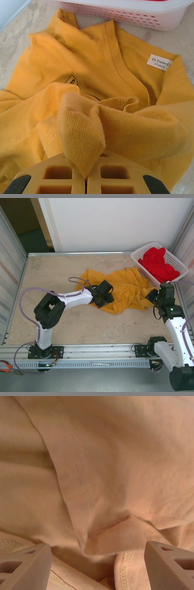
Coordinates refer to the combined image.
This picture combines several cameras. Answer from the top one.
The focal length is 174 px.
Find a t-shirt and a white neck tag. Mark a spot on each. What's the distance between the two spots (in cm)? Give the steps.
T-shirt: pixel (34, 102), depth ≈ 33.0 cm
White neck tag: pixel (159, 62), depth ≈ 26.1 cm
Difference across the image ≈ 21.9 cm
Depth difference = 33.0 − 26.1 = 6.9 cm
Distance = √(difference across the image² + depth difference²) = √(21.9² + 6.9²) = 23.0 cm
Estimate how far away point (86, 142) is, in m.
0.063
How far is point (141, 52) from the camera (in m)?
0.278
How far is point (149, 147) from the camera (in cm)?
10.6
